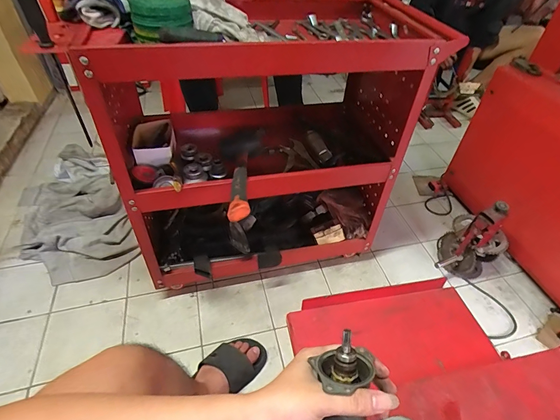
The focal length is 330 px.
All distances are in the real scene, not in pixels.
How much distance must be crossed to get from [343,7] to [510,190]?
846 millimetres

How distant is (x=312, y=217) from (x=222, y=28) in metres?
0.617

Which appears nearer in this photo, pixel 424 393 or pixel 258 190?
pixel 424 393

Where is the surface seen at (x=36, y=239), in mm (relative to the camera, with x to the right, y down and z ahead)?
(-745, 90, 1062)

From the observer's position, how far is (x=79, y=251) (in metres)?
1.078

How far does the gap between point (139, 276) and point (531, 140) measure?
1.367 m

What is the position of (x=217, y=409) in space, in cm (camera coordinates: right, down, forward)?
(-5.6, 17.8, 29.9)

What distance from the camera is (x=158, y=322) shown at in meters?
0.957

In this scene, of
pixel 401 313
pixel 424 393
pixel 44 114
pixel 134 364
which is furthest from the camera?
pixel 44 114

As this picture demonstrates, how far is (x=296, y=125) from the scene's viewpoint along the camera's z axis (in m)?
1.020

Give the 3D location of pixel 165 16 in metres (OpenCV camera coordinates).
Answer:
(-0.175, -0.298, 0.525)

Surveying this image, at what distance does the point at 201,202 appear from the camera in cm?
78.4

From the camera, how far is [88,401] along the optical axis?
1.004ft

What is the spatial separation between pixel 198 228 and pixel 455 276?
2.818 ft

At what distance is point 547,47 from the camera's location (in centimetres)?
100.9

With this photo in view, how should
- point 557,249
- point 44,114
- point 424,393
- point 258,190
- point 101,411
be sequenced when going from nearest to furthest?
point 101,411 < point 424,393 < point 258,190 < point 557,249 < point 44,114

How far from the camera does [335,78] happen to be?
7.110 ft

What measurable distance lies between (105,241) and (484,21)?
6.494 ft

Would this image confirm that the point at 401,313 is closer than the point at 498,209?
Yes

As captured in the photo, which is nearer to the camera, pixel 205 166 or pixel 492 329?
pixel 205 166

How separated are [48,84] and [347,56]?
6.302 feet

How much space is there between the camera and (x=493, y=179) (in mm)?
1198

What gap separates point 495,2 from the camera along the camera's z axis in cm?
159.3
